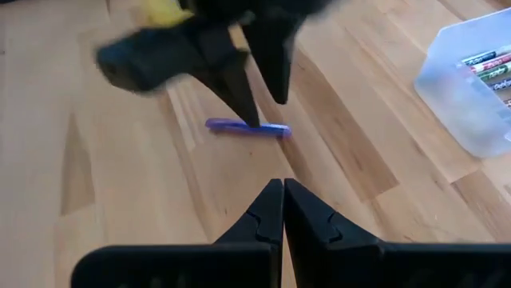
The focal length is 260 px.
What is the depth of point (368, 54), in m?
0.323
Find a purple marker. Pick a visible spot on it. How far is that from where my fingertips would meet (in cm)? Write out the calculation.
Where the fingertips would meet: pixel (286, 187), depth ≈ 10.9 cm
Purple marker: pixel (219, 124), depth ≈ 27.7 cm
Forward = object depth - fingertip depth = 27.7 - 10.9 = 16.8 cm
Right of the fingertips ≈ -5.5 cm
Down from the fingertips ≈ -3.9 cm
Straight-line distance = sqrt(forward^2 + right^2 + down^2) = sqrt(16.8^2 + (-5.5)^2 + (-3.9)^2) = 18.1 cm
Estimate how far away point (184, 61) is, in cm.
13.2
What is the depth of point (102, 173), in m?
0.252
